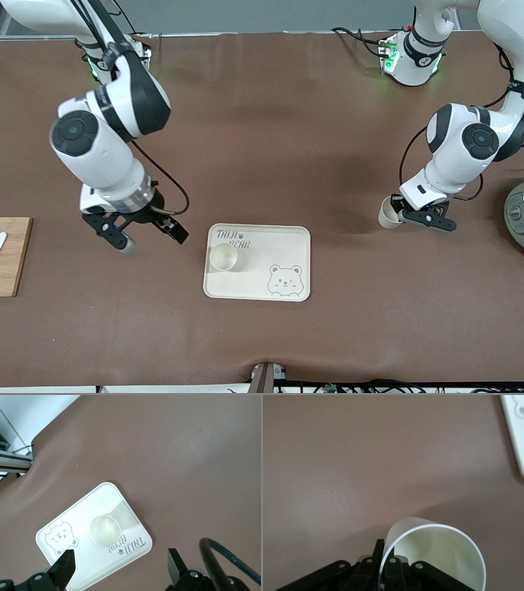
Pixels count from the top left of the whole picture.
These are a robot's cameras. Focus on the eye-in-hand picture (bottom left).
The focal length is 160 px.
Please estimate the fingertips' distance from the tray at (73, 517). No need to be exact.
33 cm

